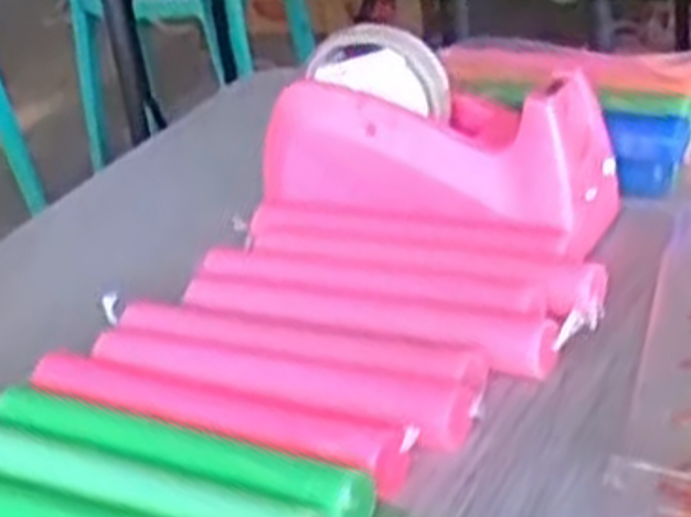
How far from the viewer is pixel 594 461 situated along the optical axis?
55.8cm

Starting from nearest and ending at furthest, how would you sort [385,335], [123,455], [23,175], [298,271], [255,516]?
1. [255,516]
2. [123,455]
3. [385,335]
4. [298,271]
5. [23,175]

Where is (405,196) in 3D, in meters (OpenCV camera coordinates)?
(0.033, -0.034, 0.762)

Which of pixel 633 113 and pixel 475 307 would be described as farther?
pixel 633 113

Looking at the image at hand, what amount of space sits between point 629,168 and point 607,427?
251 mm

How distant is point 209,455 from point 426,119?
0.811 ft

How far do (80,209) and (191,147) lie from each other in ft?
0.40

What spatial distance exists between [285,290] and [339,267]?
3.6 centimetres

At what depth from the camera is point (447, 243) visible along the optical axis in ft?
2.41

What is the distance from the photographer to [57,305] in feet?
2.87

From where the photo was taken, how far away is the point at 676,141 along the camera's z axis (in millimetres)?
776

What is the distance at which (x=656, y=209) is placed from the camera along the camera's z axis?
78.5cm

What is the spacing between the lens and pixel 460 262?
0.71 meters

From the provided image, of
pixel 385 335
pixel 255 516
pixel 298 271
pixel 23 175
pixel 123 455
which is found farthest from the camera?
pixel 23 175

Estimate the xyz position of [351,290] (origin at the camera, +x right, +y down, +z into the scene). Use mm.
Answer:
(3, 16, 702)

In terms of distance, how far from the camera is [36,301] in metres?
0.87

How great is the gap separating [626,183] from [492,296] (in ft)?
0.56

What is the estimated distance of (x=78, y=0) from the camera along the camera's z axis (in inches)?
102.77

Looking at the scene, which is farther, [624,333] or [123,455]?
[624,333]

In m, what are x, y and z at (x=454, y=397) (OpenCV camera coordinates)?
(0.047, 0.061, 0.603)

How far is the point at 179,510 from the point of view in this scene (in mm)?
554

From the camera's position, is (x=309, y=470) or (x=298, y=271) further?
(x=298, y=271)

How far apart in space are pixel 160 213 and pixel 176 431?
1.070ft
